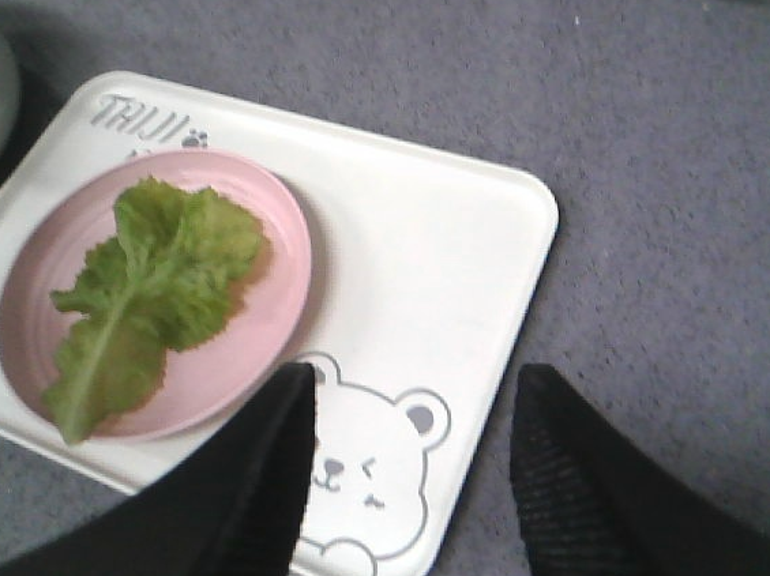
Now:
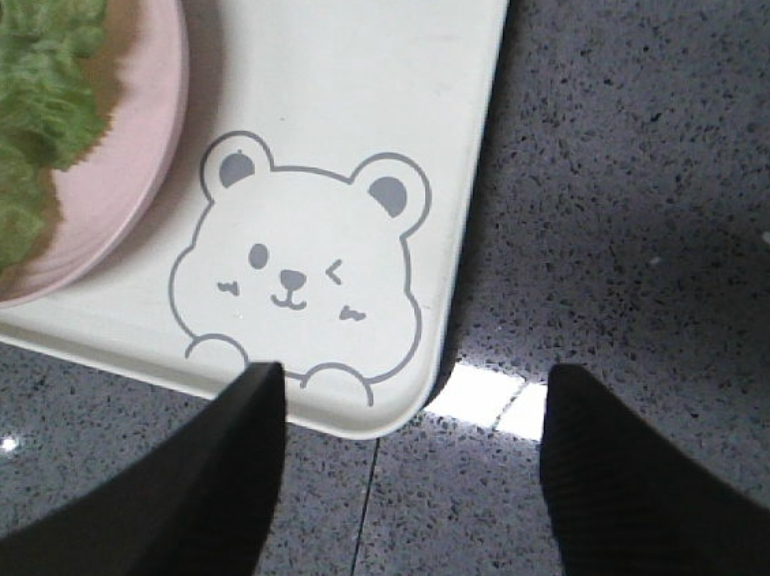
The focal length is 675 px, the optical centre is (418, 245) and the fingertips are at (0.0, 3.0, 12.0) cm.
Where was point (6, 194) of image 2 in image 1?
[134, 359]
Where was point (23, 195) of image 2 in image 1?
[146, 363]
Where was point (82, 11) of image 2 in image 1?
[235, 251]
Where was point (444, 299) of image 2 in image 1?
[449, 503]
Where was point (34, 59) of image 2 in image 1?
[196, 274]
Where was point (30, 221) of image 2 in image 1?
[143, 383]
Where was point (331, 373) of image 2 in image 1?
[347, 547]
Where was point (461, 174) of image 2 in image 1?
[476, 414]
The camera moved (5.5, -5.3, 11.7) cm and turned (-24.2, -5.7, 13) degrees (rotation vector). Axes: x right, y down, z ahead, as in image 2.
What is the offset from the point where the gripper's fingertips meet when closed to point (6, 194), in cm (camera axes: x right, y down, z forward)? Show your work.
Same point in image 1: (134, 359)
Lens distortion: small
Corrected for the turn = (134, 359) rotated by (24.2, 5.7, -13) degrees = (210, 125)
Disparity in x = 210 - 6 = 204 px
Pixels from centre = 210 - 418 = -208 px
Depth = (focal length · move right - pixels from centre · move ahead) / disparity = (675 · 5.5 - (-208) · 11.7) / 204 = (3712.5 - (-2433.6)) / 204 = 6146.1 / 204 = 30.1 cm
Right of the camera ≈ -18.2 cm
Down from the camera ≈ -2.3 cm
From the fingertips = (right, down, depth) - fingertips = (-18.2, -2.3, 30.1) - (0.0, 3.0, 12.0) = (-18.2, -5.3, 18.1) cm
Between the fingers? no
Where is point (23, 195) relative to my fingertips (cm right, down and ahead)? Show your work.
Same point in image 1: (146, 363)
Lens distortion: small
Corrected for the turn = (146, 363) rotated by (24.2, 5.7, -13) degrees = (222, 126)
Disparity in x = 222 - 23 = 199 px
Pixels from centre = 222 - 418 = -196 px
Depth = (focal length · move right - pixels from centre · move ahead) / disparity = (675 · 5.5 - (-196) · 11.7) / 199 = (3712.5 - (-2293.2)) / 199 = 6005.7 / 199 = 30.2 cm
Right of the camera ≈ -17.5 cm
Down from the camera ≈ -2.3 cm
From the fingertips = (right, down, depth) - fingertips = (-17.5, -2.3, 30.2) - (0.0, 3.0, 12.0) = (-17.5, -5.3, 18.2) cm
Between the fingers? no
